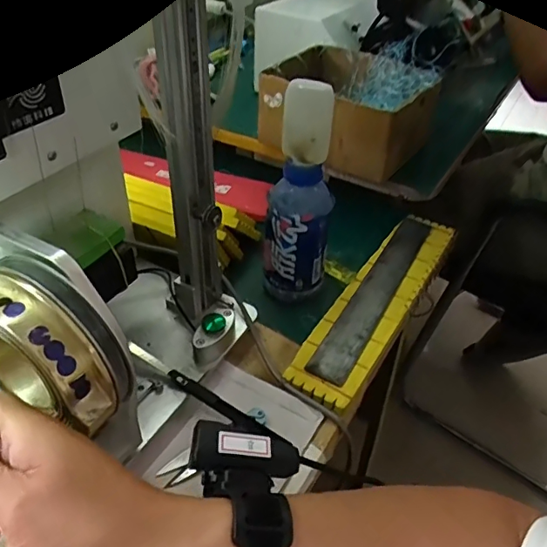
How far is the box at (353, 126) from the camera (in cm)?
68.4
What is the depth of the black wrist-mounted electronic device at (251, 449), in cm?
33.4
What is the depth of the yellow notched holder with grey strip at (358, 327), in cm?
58.8
